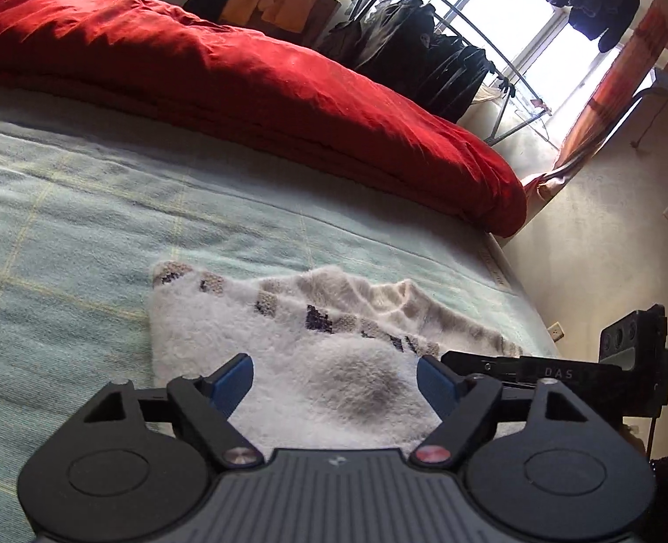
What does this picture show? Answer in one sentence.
A two-fingered gripper faces a folded, fluffy cream garment on a pale green bedsheet, with a rolled-up red quilt behind it and dark clothes hanging on a rack near a bright window.
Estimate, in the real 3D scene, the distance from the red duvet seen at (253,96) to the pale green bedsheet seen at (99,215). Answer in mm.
roughly 319 millimeters
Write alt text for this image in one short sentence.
A fuzzy cream garment lies folded on a bed in front of a dark gripper.
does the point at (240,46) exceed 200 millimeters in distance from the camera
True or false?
True
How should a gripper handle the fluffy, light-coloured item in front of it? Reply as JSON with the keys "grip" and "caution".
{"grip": "Pinch a folded edge of the fabric gently between the two fingers", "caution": "Lift slowly so it does not unfold or drag the bedsheet along"}
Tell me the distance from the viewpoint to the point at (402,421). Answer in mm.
It's about 261 millimeters away.
